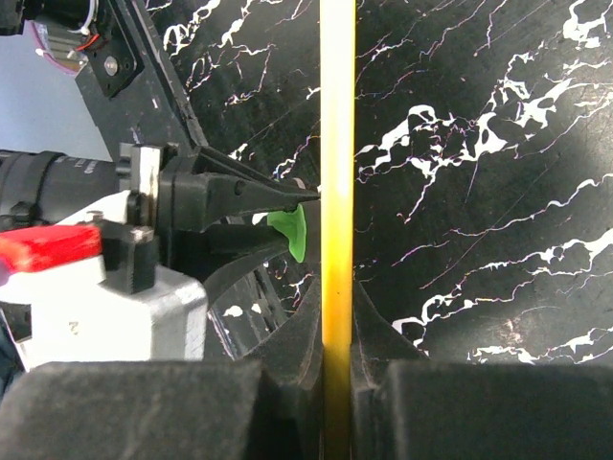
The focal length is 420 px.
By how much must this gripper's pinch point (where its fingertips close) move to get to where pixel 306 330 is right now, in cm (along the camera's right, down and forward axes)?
(-0.6, 0.4, -5.4)

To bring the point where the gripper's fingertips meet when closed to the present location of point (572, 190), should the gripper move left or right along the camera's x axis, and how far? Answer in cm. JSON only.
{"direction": "right", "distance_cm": 17.0}

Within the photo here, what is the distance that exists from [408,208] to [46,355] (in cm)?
25.8

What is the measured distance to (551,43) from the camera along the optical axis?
250 mm

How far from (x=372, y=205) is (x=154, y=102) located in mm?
274

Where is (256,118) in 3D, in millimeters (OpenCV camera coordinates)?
(-46, -103, 390)

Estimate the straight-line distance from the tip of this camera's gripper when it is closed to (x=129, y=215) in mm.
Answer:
78

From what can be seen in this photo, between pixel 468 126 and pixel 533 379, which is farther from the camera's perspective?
pixel 468 126

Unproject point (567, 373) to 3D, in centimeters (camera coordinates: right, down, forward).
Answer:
(2.1, 1.2, 3.2)

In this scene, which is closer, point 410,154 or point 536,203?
point 536,203

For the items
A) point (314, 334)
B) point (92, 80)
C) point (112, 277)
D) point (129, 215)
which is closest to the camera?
point (314, 334)

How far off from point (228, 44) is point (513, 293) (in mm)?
328

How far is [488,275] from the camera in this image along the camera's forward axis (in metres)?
0.30

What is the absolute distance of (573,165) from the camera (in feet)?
0.84

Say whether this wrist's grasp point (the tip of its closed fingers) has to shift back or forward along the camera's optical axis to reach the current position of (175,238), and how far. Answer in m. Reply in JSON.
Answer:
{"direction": "forward", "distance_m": 0.042}

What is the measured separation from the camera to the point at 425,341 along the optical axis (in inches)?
13.29

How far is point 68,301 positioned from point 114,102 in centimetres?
44.4

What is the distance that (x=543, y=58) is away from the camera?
254 millimetres

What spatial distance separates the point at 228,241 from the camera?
0.775 ft

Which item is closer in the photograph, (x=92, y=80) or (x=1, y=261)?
(x=1, y=261)

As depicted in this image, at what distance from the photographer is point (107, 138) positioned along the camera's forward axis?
51.8 cm

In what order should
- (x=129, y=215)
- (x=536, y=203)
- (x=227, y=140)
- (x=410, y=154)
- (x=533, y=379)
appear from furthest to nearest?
1. (x=227, y=140)
2. (x=410, y=154)
3. (x=536, y=203)
4. (x=129, y=215)
5. (x=533, y=379)

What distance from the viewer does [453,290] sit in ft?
1.04

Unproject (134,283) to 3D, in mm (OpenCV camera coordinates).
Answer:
(-46, 14, 116)

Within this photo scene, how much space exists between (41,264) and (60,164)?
110 mm

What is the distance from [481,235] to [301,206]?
0.14 m

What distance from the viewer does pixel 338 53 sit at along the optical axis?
0.08 meters
